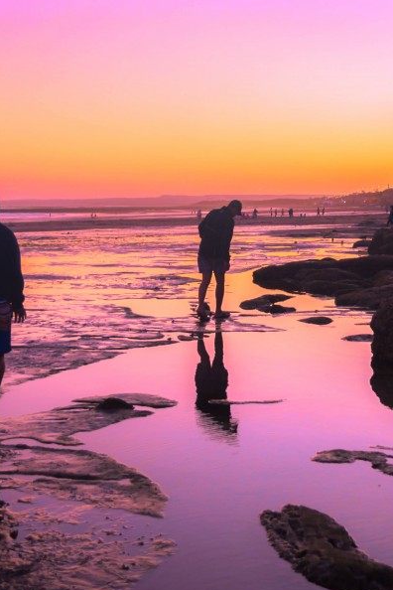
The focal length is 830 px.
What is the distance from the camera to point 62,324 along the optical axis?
1294cm

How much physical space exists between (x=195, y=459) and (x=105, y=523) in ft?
4.35

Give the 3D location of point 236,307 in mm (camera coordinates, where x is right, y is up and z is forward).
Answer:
(745, -231, 15349)

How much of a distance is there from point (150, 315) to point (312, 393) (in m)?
6.41

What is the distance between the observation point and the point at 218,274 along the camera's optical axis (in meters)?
14.1

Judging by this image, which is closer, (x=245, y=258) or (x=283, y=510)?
(x=283, y=510)

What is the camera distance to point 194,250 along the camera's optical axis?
35.8 m

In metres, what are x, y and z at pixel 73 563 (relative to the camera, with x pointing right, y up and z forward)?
(-0.59, -1.29, 3.98)

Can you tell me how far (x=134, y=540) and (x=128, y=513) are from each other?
1.32 feet

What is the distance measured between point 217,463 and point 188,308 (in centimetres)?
949

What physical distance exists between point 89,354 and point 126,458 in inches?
174

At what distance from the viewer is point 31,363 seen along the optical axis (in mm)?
9576

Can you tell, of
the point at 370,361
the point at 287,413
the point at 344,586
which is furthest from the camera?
the point at 370,361

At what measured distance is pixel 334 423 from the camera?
22.4ft

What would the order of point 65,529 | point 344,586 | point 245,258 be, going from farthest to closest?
point 245,258, point 65,529, point 344,586

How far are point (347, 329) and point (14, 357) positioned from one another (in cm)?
508

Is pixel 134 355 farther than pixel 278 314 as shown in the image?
No

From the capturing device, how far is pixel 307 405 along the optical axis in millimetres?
7407

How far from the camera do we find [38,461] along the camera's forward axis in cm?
573

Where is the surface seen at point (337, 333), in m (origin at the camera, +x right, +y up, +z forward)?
(2.05, -0.56, 11.98)

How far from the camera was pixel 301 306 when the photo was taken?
15.5m

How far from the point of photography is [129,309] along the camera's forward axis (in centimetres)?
1481

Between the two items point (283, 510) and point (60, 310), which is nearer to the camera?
point (283, 510)
